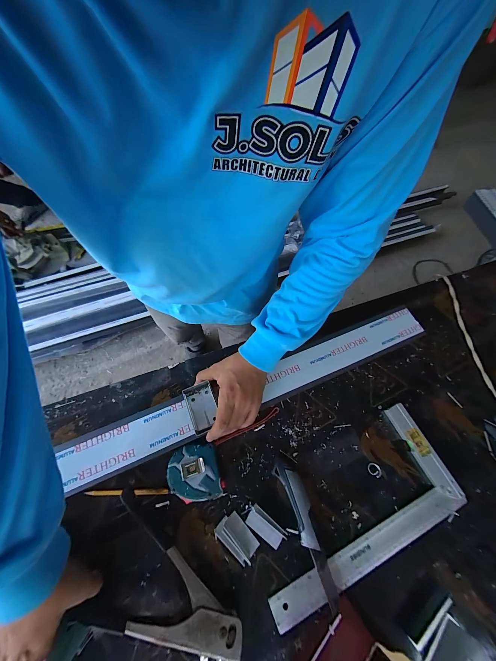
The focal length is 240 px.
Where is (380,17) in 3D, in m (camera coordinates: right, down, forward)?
(0.074, -0.176, 0.135)

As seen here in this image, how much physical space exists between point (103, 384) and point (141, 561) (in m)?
1.003

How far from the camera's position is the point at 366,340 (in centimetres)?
47.1

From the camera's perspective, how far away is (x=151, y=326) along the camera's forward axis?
52.94 inches

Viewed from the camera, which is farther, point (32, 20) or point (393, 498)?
point (393, 498)

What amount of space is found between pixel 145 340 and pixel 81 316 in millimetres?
318

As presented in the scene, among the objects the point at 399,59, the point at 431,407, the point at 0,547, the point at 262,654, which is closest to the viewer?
the point at 399,59

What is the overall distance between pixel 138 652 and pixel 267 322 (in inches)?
18.54

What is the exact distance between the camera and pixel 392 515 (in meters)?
0.387

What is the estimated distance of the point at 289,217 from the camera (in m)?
0.269

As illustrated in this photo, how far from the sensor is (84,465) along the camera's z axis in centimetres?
35.9

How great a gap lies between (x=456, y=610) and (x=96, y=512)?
550mm

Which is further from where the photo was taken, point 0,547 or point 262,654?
point 262,654

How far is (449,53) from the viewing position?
15.7cm

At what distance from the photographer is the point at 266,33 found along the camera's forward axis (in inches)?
5.37

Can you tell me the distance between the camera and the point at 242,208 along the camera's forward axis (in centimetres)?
24.9

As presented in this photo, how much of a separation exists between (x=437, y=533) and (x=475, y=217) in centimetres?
77.4

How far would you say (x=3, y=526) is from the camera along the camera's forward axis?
0.682 feet

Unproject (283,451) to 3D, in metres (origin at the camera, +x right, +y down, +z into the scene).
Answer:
(0.061, 0.212, 0.418)

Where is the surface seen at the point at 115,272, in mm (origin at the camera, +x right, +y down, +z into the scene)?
(-188, -83, 340)

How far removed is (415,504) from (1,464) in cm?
54.4

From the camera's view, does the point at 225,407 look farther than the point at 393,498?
No

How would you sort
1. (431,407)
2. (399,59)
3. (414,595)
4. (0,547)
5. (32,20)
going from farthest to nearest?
(431,407), (414,595), (0,547), (399,59), (32,20)
